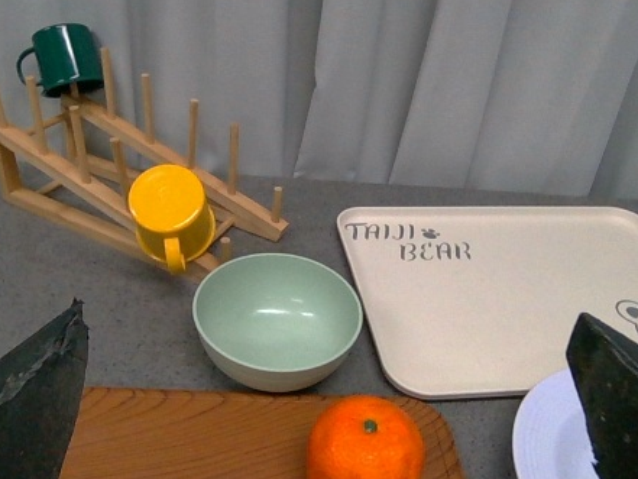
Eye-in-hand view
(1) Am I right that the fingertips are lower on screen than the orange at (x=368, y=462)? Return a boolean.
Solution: false
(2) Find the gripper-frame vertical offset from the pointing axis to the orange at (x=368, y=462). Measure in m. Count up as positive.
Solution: -0.215
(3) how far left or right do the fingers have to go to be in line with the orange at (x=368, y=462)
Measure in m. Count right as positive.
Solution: 0.046
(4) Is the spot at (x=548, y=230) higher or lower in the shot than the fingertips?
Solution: higher
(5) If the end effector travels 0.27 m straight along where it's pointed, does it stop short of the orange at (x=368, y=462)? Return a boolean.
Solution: false
